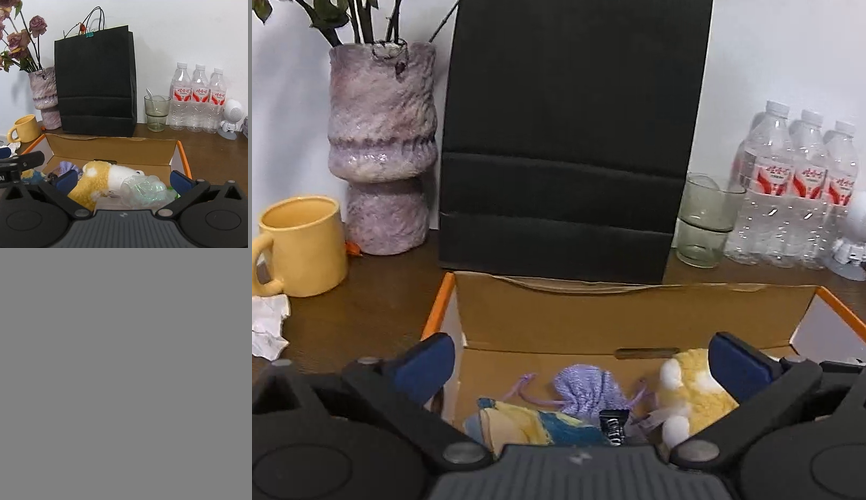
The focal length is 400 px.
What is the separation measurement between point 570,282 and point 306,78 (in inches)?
19.08

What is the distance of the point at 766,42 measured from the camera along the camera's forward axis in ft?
1.430

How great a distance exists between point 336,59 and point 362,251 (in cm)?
22.5

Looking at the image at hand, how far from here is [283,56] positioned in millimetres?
436

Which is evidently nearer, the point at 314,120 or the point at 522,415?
the point at 522,415

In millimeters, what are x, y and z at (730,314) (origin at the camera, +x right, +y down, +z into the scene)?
(148, 57, 322)

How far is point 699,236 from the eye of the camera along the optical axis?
488mm

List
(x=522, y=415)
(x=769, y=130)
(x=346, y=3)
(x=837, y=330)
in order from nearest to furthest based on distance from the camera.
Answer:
(x=522, y=415)
(x=837, y=330)
(x=346, y=3)
(x=769, y=130)

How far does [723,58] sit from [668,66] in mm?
163

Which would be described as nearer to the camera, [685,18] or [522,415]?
[522,415]

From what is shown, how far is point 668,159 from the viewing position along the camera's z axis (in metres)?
0.390

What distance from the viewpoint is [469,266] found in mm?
435

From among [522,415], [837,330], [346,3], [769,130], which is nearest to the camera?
[522,415]

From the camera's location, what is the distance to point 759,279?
49.0 cm

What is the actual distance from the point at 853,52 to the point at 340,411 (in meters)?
0.691

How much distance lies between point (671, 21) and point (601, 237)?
237 mm

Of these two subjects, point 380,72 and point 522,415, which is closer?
point 522,415

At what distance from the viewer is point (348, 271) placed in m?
0.407

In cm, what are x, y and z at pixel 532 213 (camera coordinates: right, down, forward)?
(-2.8, -3.8, 41.7)

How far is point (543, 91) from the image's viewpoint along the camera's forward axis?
370 millimetres

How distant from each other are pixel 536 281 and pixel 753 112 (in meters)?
0.398

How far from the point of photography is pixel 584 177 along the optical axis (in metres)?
0.402

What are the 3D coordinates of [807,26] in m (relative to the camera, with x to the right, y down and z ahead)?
(0.347, -0.313, 0.419)
